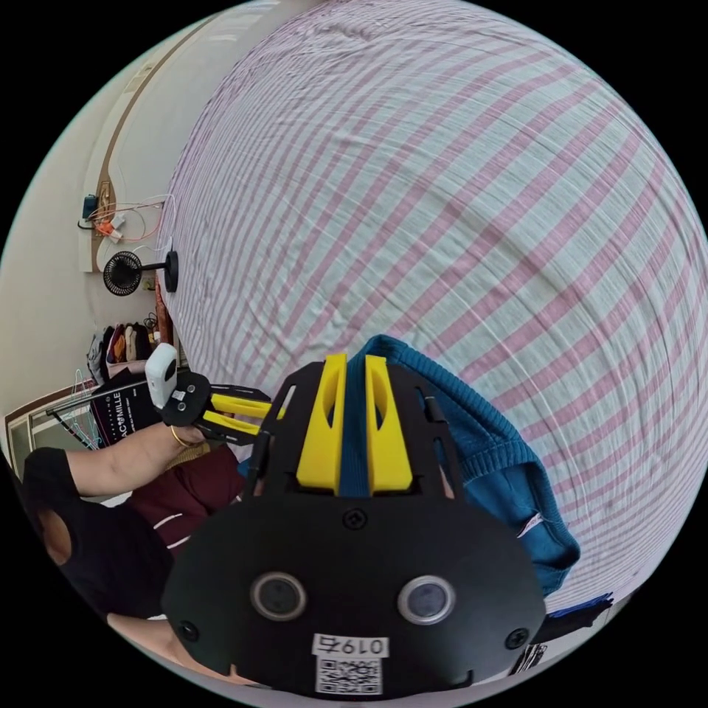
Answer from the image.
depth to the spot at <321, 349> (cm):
29
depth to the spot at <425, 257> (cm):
19
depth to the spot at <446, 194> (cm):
15
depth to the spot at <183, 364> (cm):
134
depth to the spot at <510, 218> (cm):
13
